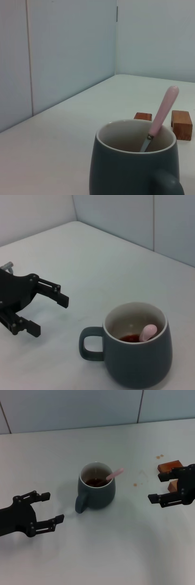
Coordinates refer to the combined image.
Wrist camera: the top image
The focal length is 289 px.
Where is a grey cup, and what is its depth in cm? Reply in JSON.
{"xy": [131, 174], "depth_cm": 25.3}
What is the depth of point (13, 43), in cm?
47.8
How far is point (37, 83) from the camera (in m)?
0.550
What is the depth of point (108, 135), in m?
0.305
